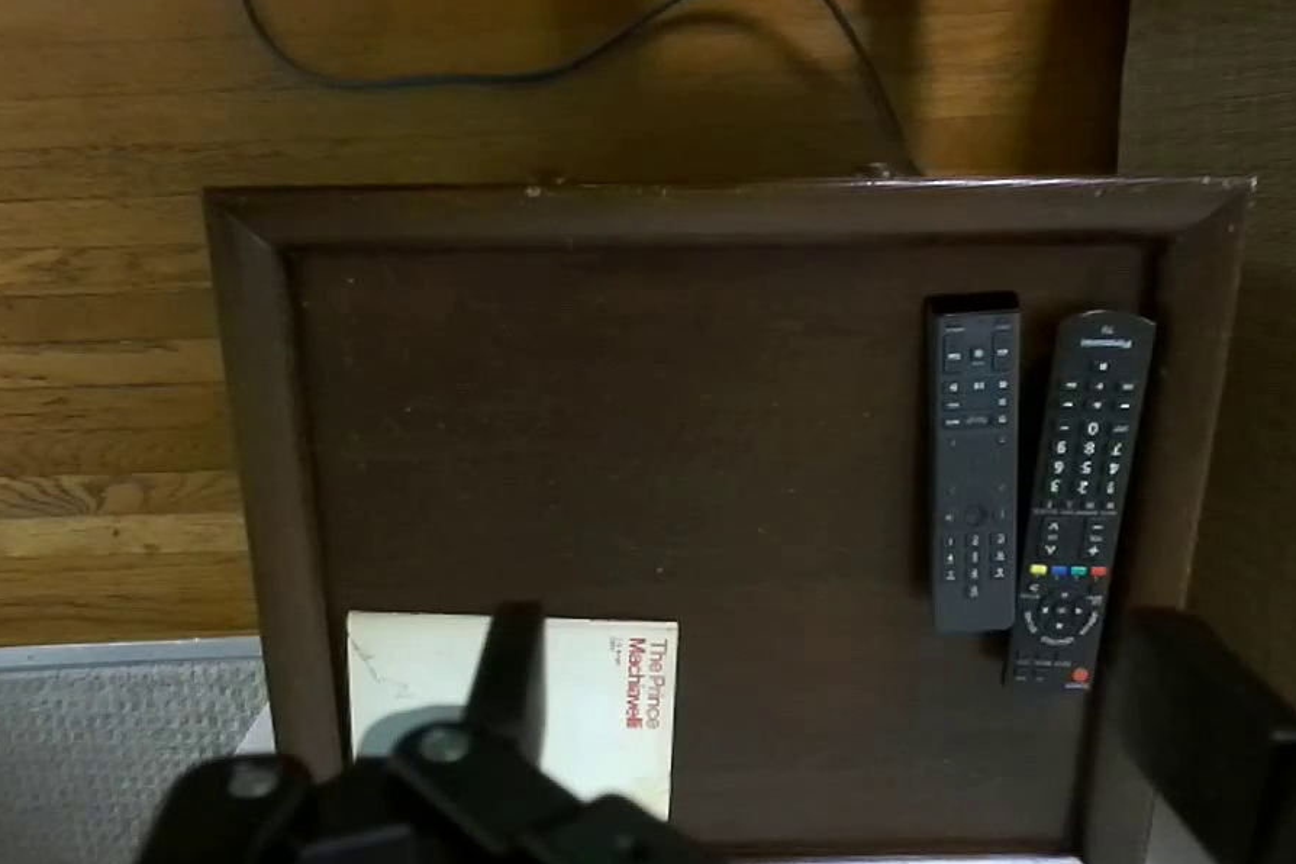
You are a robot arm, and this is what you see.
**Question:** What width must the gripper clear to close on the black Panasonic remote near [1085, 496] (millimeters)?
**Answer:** ~50 millimeters

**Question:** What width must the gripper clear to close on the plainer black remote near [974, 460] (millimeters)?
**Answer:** ~46 millimeters

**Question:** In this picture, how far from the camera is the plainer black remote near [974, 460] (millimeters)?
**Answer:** ~555 millimeters

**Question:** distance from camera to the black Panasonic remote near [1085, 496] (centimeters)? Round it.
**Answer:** ~56 centimeters

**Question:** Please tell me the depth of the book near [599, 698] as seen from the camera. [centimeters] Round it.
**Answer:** ~62 centimeters

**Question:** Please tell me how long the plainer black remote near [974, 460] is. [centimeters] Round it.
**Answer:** ~18 centimeters

